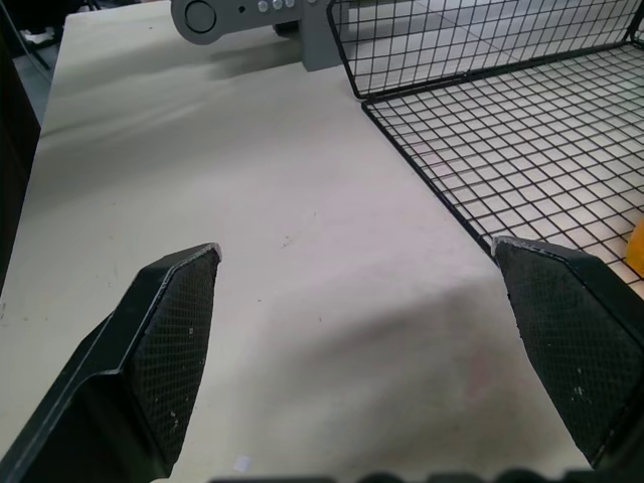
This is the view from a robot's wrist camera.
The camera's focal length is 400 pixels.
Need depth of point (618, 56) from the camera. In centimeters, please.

33.3

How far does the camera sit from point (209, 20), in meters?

0.296

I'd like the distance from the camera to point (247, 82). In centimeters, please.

34.2

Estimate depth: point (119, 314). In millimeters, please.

67

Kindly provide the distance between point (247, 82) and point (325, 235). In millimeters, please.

202

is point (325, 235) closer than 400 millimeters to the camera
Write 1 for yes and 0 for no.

1

